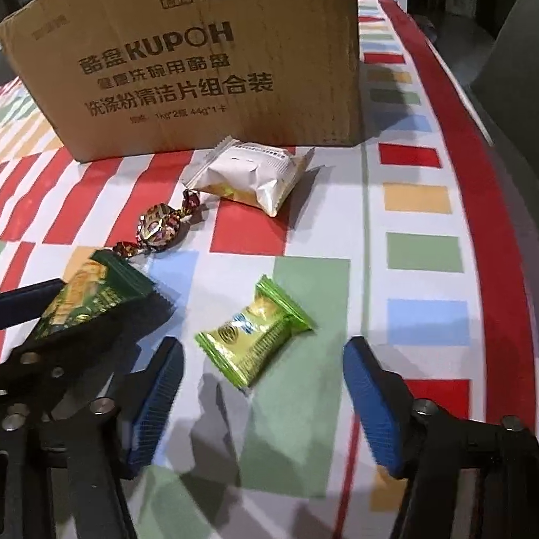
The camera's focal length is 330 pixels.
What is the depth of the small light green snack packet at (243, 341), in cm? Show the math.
True span ≈ 4.3 cm
Endpoints: (216, 366), (290, 299)
Span in the image = √((290 - 216)² + (366 - 299)²) = 100 px
Depth = focal length × true span / span in the image = 330 × 4.3 / 100 = 14.2 cm
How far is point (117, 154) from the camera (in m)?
0.234
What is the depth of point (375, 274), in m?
0.149
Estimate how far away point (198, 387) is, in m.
0.136
